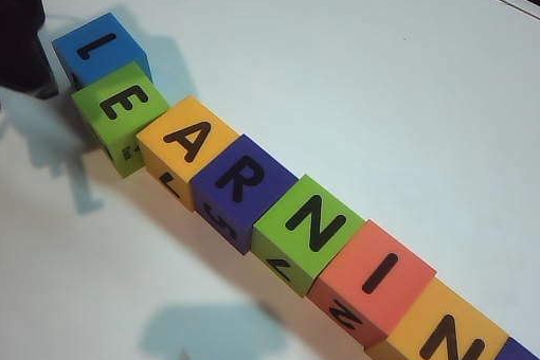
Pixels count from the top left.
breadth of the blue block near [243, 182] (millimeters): 50
